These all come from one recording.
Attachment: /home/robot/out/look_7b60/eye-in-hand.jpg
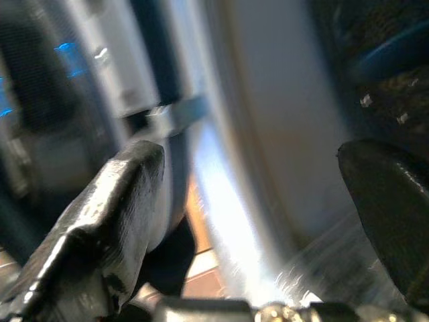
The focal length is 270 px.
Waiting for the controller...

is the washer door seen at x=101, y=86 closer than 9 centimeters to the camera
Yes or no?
no
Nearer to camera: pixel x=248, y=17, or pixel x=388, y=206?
pixel x=388, y=206
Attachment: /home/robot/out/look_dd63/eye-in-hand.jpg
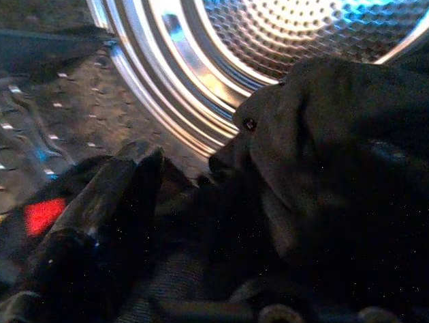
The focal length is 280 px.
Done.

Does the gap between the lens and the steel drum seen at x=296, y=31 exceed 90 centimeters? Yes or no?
no
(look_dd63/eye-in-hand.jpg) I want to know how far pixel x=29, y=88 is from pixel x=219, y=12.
28.5 centimeters
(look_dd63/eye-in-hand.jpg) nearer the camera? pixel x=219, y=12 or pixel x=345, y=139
pixel x=345, y=139
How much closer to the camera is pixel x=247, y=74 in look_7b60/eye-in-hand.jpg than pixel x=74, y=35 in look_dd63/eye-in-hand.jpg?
22.7 centimeters
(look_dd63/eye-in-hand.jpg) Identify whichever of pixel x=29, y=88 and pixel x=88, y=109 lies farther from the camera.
pixel x=88, y=109
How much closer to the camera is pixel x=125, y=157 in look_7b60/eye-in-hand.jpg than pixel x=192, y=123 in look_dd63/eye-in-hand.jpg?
38.9 centimeters
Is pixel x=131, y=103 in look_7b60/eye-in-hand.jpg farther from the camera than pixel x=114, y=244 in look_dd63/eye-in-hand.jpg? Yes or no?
yes
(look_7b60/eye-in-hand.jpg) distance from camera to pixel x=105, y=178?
6.5 centimeters
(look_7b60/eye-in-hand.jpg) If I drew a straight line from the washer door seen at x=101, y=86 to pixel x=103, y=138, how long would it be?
3.8 centimeters
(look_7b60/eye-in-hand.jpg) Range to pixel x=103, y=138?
19.1 centimeters
